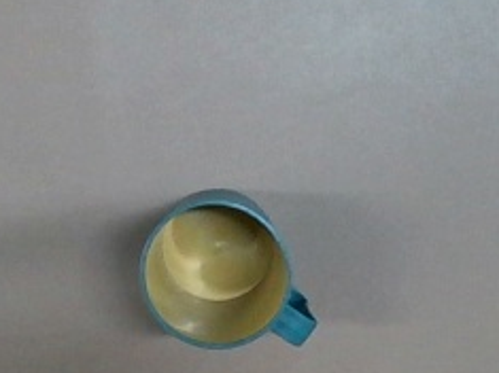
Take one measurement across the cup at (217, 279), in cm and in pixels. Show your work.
True size ≈ 10.0 cm
Opposite edges: (185, 197), (243, 343)
Size in pixels = √((243 − 185)² + (343 − 197)²) = 157 px
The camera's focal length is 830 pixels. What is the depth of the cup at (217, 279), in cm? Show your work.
Depth = focal length × true size ÷ size in pixels = 830 × 10.0 ÷ 157 = 52.9 cm
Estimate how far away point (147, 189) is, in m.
0.537
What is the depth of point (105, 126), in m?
0.530
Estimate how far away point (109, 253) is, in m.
0.545
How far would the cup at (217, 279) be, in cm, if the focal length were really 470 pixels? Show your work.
Depth = focal length × true size ÷ size in pixels = 470 × 10.0 ÷ 157 = 29.9 cm
